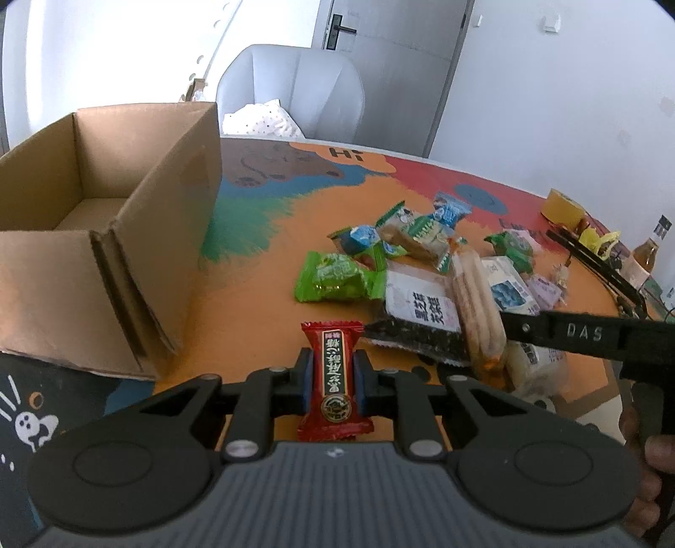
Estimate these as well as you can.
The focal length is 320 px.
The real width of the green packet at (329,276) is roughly 0.032 meters.
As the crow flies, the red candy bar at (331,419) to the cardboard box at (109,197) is 0.304 meters.
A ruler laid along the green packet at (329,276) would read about 0.061 meters.
